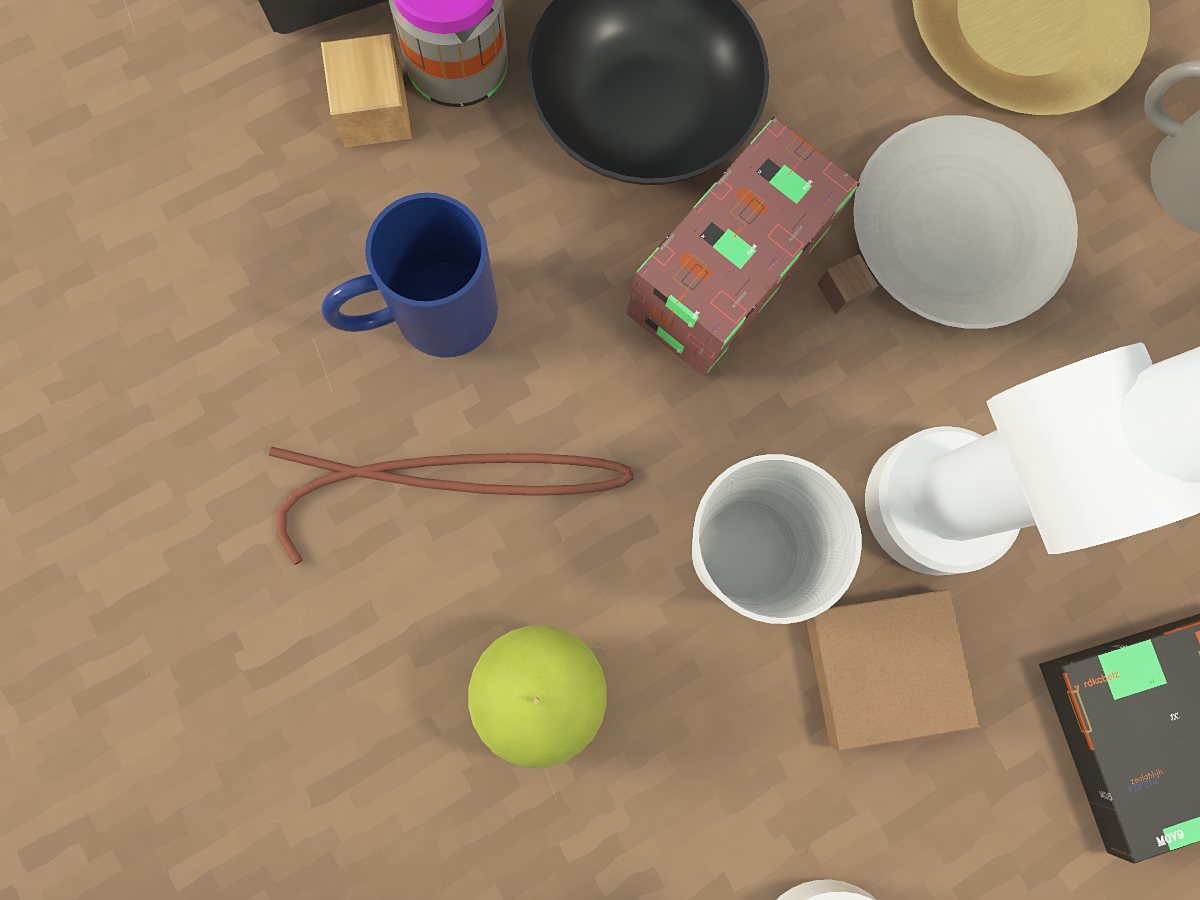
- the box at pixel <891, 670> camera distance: 22.6 in
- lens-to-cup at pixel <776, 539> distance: 23.8 in
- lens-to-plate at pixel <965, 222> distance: 25.6 in
